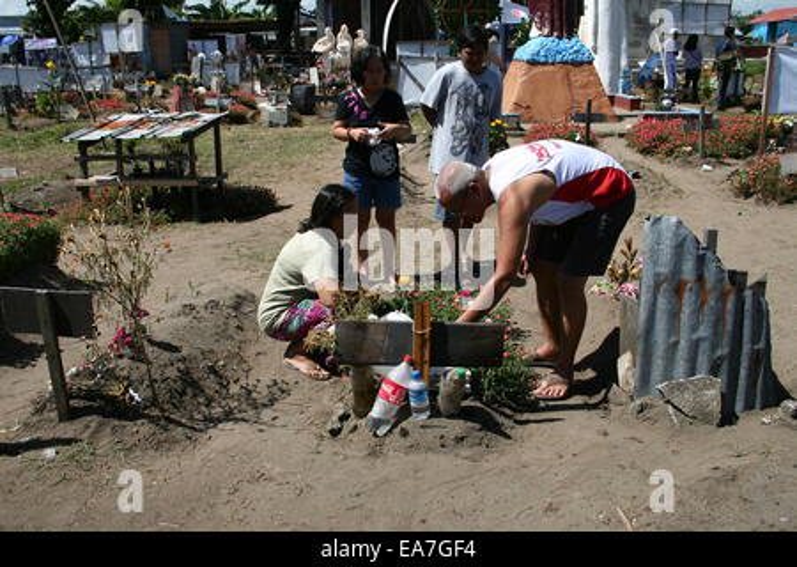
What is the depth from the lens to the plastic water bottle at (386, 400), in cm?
345.1
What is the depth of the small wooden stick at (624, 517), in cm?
282.7
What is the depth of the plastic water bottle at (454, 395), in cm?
349.4
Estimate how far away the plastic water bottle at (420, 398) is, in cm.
346.3
